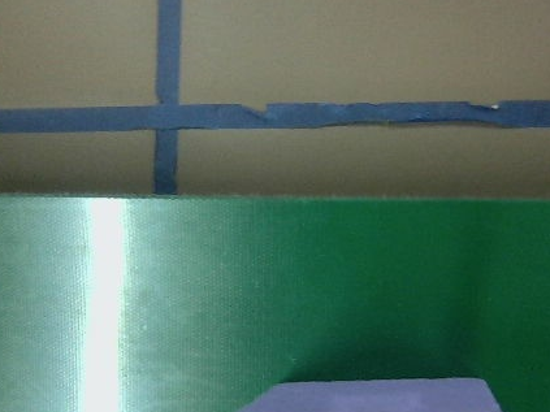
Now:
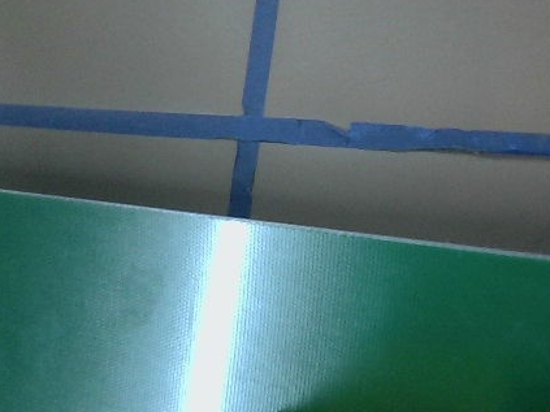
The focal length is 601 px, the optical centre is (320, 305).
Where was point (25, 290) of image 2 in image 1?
out of view
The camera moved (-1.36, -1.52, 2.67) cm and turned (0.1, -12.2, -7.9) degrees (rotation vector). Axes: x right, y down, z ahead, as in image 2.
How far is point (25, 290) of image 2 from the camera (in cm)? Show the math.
In image 1: out of view, so can't triangulate
Estimated depth ≈ 19.5 cm
